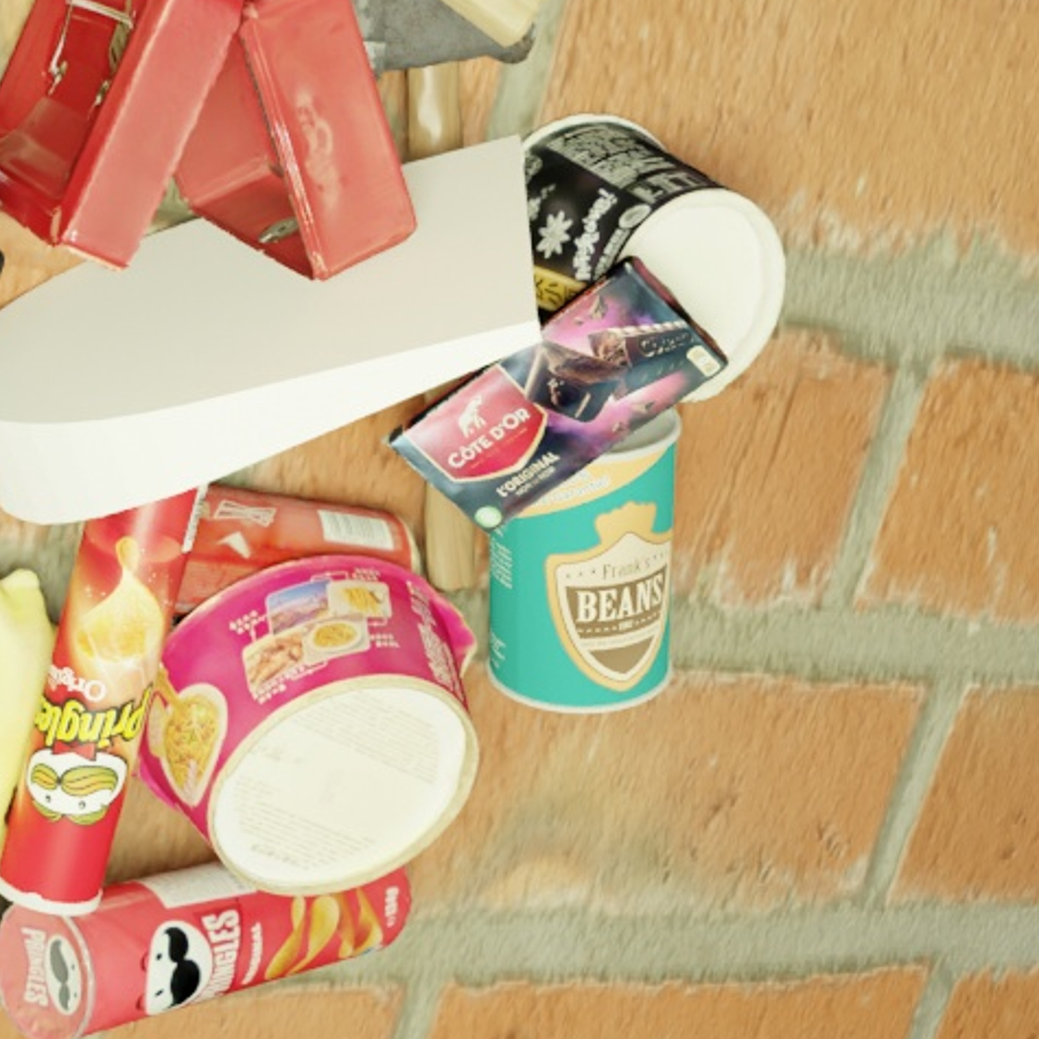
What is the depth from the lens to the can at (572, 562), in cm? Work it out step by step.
Edges: (639, 429), (627, 708)
Physical span parallel to the image plane ≈ 14.7 cm
Span in pixels = √((639 − 627)² + (708 − 429)²) = 279 px
Focal length ≈ 2010 px
Depth = focal length × physical span / span in pixels = 2010 × 14.7 / 279 = 105.9 cm
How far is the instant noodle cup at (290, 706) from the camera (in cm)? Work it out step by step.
Edges: (139, 751), (480, 751)
Physical span parallel to the image plane ≈ 16.7 cm
Span in pixels = 480 − 139 = 341 px
Depth = focal length × physical span / span in pixels = 2010 × 16.7 / 341 = 98.4 cm
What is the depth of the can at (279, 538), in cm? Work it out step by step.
Edges: (171, 588), (417, 540)
Physical span parallel to the image plane ≈ 12.4 cm
Span in pixels = √((417 − 171)² + (588 − 540)²) = 251 px
Depth = focal length × physical span / span in pixels = 2010 × 12.4 / 251 = 99.3 cm
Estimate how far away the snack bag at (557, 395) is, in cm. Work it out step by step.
Edges: (436, 491), (679, 307)
Physical span parallel to the image plane ≈ 14.5 cm
Span in pixels = √((679 − 436)² + (491 − 307)²) = 305 px
Depth = focal length × physical span / span in pixels = 2010 × 14.5 / 305 = 95.6 cm
